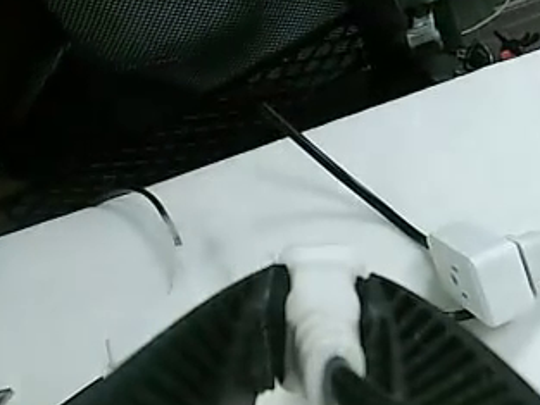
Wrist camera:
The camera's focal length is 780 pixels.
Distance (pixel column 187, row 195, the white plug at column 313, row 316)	33.9 cm
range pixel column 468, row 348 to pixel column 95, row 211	39.4 cm
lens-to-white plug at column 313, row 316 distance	12.0 cm
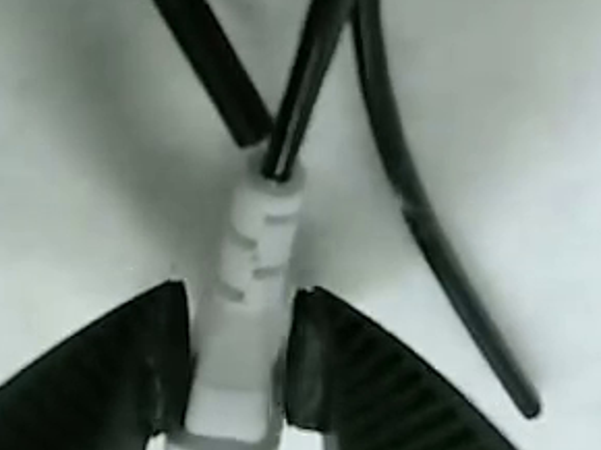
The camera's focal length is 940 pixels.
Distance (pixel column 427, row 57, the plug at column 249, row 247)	3.1 cm
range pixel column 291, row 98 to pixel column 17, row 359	7.1 cm
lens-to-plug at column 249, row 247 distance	11.5 cm
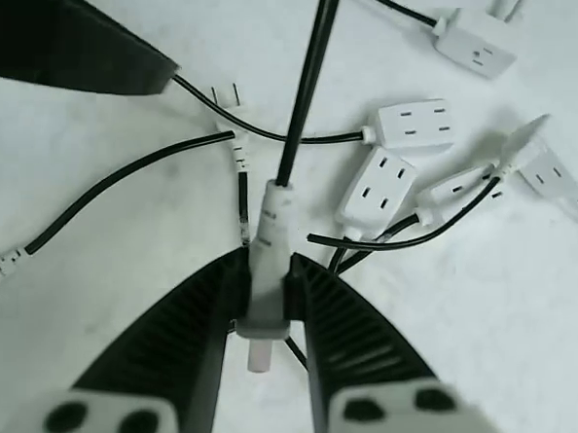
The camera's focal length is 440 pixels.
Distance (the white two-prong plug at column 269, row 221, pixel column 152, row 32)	21.2 cm
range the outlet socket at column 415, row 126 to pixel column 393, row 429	22.5 cm
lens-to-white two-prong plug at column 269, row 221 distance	12.1 cm
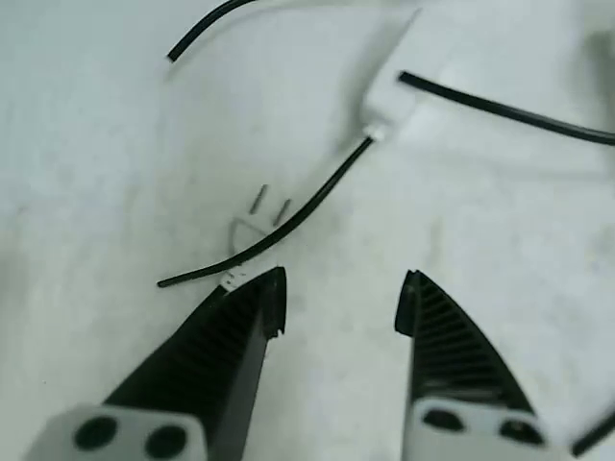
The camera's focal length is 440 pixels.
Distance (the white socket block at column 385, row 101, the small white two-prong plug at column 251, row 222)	8.6 cm
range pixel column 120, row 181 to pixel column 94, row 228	2.9 cm
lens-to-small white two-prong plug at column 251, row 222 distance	21.8 cm
